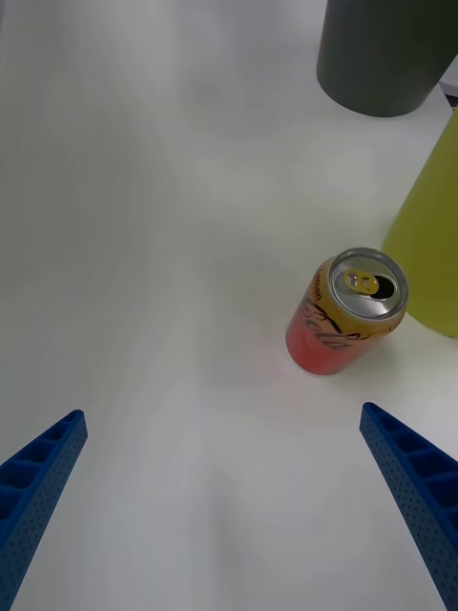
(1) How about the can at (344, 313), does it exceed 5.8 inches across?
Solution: No.
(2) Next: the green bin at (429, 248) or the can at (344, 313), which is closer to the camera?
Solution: The can.
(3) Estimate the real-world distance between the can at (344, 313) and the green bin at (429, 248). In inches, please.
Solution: 4.8 inches.
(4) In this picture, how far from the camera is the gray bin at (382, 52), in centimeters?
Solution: 42.6 centimeters.
